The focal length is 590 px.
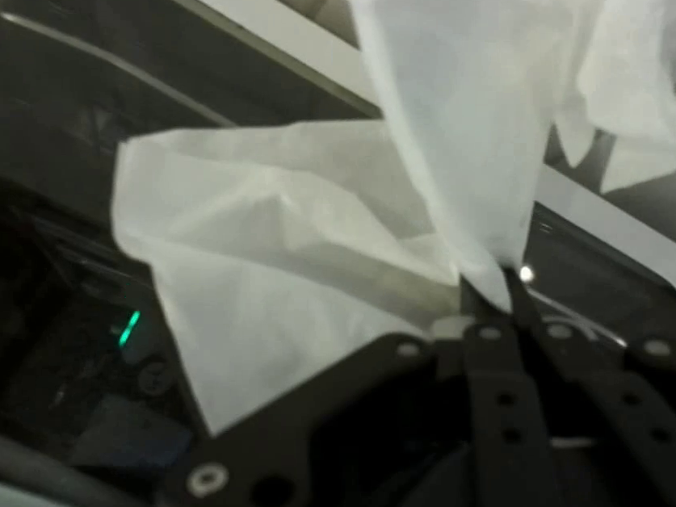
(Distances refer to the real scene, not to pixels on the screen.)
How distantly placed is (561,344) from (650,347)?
1.7cm

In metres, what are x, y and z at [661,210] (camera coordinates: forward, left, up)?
(0.237, -0.135, 0.018)

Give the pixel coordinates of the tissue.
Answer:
(288, 265)

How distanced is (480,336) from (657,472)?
0.166 ft

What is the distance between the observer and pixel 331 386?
0.356 ft

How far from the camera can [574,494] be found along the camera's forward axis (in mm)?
81

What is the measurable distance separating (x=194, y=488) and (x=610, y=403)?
0.214 ft

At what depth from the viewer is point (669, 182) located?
223mm

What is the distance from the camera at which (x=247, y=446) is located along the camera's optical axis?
0.310 feet

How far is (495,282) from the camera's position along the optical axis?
0.150 metres

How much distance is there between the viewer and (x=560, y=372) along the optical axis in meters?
0.109

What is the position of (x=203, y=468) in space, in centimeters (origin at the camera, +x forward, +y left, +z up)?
(9.0, 2.0, -3.2)

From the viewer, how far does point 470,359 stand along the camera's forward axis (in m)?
0.115

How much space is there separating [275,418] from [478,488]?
3.8 centimetres

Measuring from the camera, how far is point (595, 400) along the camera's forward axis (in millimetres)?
95
